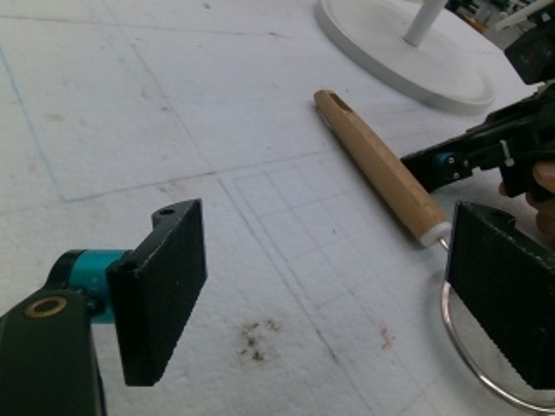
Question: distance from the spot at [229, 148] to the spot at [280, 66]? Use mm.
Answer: 109 millimeters

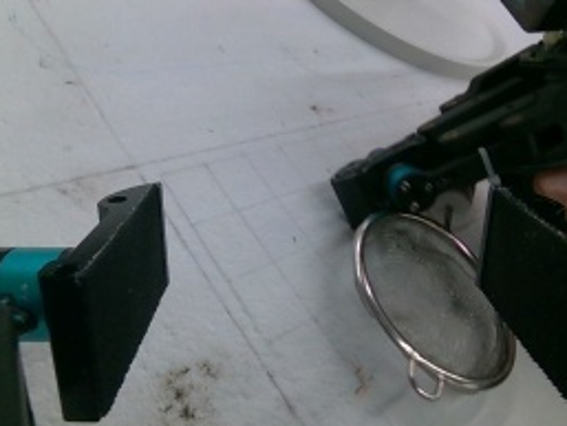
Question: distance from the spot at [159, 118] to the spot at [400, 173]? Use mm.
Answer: 98 millimeters

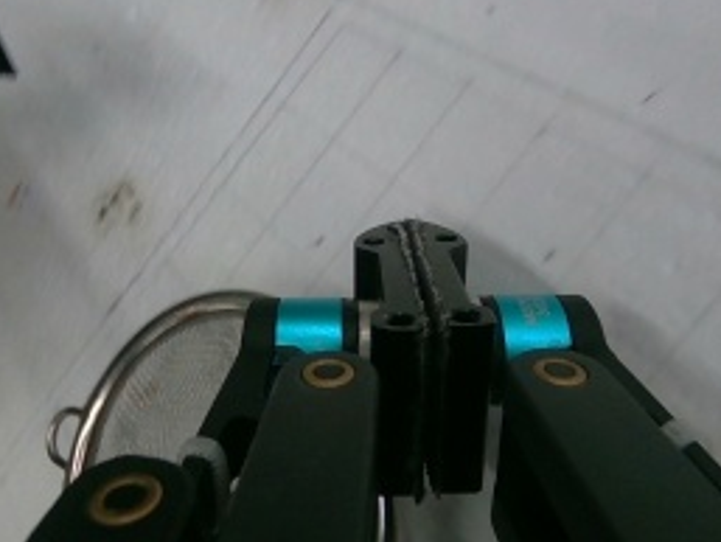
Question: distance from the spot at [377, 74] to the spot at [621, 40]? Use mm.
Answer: 50 millimeters

